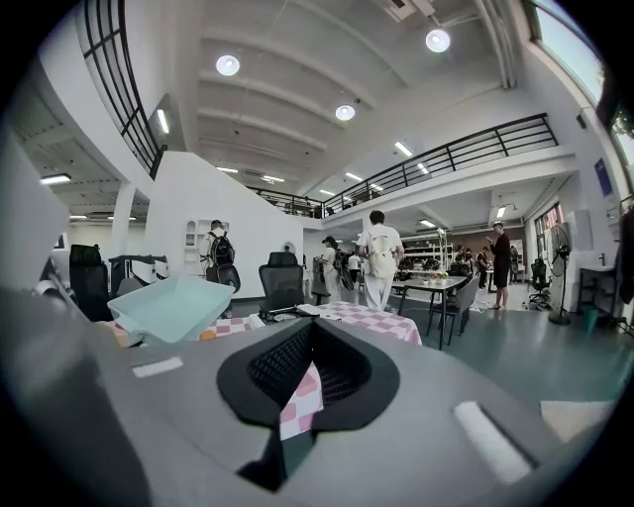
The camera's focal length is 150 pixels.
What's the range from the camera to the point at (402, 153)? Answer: 198 in.
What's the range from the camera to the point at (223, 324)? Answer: 26 in.
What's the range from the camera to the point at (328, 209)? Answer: 263 in.
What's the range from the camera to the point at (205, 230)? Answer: 115 in.
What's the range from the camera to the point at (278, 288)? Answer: 62 in.
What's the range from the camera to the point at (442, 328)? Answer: 49 in.
